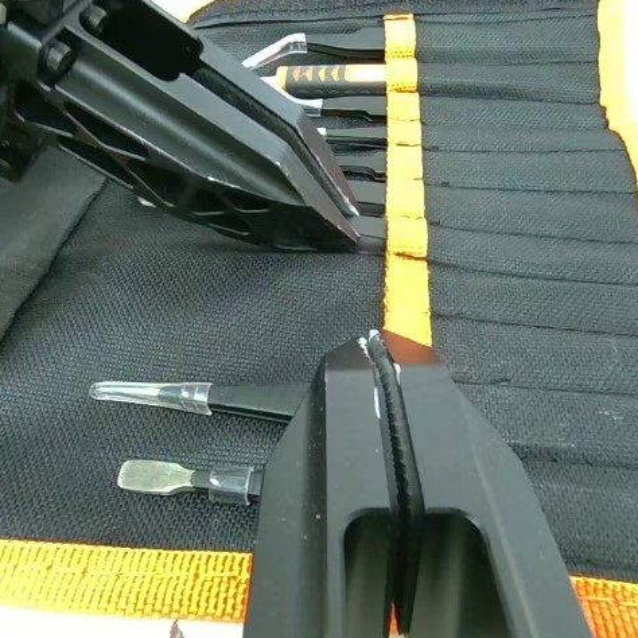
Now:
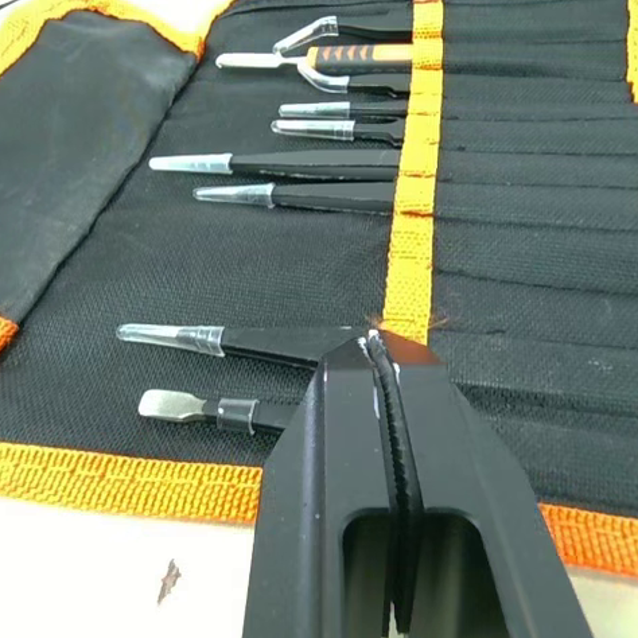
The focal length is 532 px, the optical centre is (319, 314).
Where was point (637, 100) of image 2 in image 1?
[612, 127]
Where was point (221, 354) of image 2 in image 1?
[208, 412]
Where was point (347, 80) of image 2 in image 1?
[321, 102]
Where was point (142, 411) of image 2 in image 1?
[122, 483]
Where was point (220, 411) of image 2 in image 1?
[211, 482]
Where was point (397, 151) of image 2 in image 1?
[381, 186]
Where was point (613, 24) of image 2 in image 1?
[583, 45]
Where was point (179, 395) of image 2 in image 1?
[164, 464]
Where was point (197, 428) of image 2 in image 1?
[186, 500]
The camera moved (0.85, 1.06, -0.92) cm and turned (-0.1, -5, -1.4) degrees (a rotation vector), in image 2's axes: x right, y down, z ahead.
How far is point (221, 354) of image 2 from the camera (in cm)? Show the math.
Same point in image 1: (208, 412)
Lens distortion: small
With the camera's turn undone = (208, 412) rotated by (0.1, 5, 1.4) degrees = (253, 408)
Shift in y = 408 - 354 = 54 px
Pixels from centre = 408 - 314 = 94 px
Depth = (focal length × move down - pixels from centre × move ahead) / shift = (532 × 1.06 - 94 × (-0.92)) / 54 = (563.92 - (-86.48)) / 54 = 650.4 / 54 = 12.0 cm
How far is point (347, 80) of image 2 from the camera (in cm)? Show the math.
Same point in image 1: (321, 102)
Lens distortion: small
With the camera's turn undone = (321, 102) rotated by (0.1, 5, 1.4) degrees = (373, 101)
Shift in x = 373 - 347 = 26 px
Pixels from centre = 373 - 319 = 54 px
Depth = (focal length × move right - pixels from centre × move ahead) / shift = (532 × 0.85 - 54 × (-0.92)) / 26 = (452.2 - (-49.68)) / 26 = 501.88 / 26 = 19.3 cm
